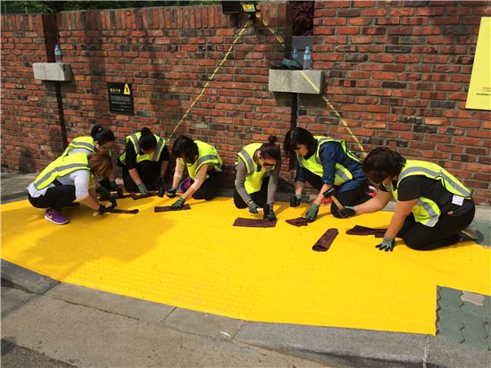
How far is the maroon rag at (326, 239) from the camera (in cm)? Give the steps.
Opposite edges: (336, 228), (316, 251)
Real span ~ 29.6 cm
Span in pixels = sqrt((336 - 316)**2 + (251 - 228)**2) = 30 px
Focal length ~ 390 px
Distance = focal length * real span / span in pixels = 390 * 29.6 / 30 = 384.8 cm
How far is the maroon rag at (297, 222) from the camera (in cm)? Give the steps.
Opposite edges: (287, 223), (307, 220)
Real span ~ 22.5 cm
Span in pixels = sqrt((307 - 287)**2 + (223 - 220)**2) = 20 px
Distance = focal length * real span / span in pixels = 390 * 22.5 / 20 = 438.8 cm
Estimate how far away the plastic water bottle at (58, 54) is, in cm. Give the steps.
Opposite edges: (56, 43), (59, 62)
Real span ~ 28.3 cm
Span in pixels = sqrt((59 - 56)**2 + (62 - 43)**2) = 19 px
Distance = focal length * real span / span in pixels = 390 * 28.3 / 19 = 580.9 cm
